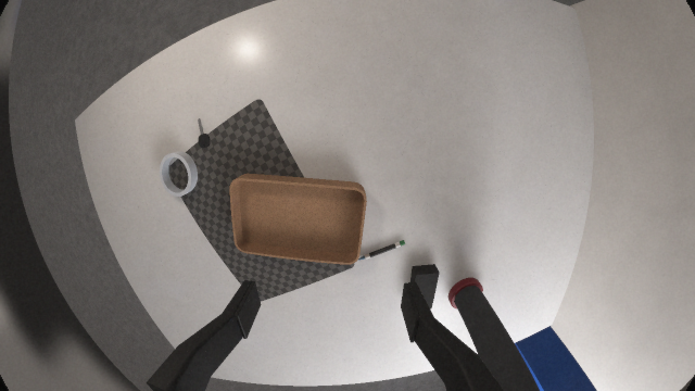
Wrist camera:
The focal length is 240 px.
**Question:** Estimate the distance from the camera to the tray at pixel x=298, y=217. I need it in mm. No need to be exact. Just the number.
**Answer:** 460

**Question:** Estimate the distance from the camera to the box at pixel x=426, y=280. I need it in mm. No need to be exact. Just the number.
**Answer:** 473

**Question:** Estimate the distance from the camera to the key at pixel x=203, y=136. I need it in mm. No need to be exact. Just the number.
**Answer:** 408

